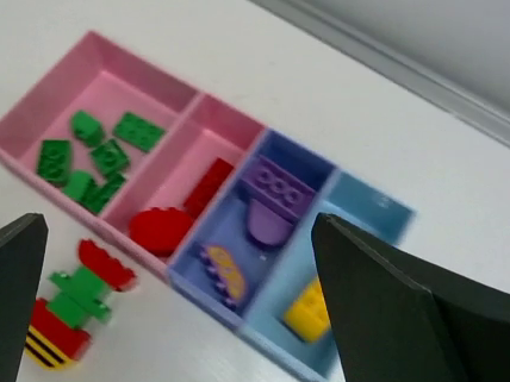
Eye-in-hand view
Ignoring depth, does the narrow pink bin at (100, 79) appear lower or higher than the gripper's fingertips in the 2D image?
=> higher
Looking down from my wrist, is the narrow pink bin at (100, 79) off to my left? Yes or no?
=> yes
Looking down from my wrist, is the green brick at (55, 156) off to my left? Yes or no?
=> yes
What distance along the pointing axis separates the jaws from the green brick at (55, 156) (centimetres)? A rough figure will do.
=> 25 centimetres
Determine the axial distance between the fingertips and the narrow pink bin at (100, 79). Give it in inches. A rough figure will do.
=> 14 inches
